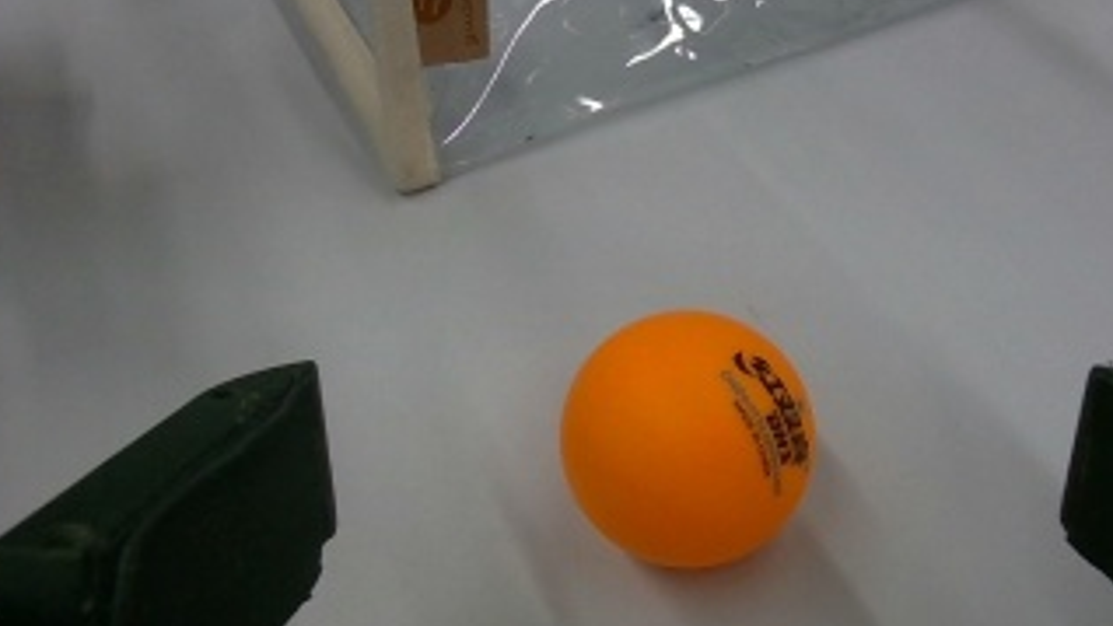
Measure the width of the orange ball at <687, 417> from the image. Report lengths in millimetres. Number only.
37
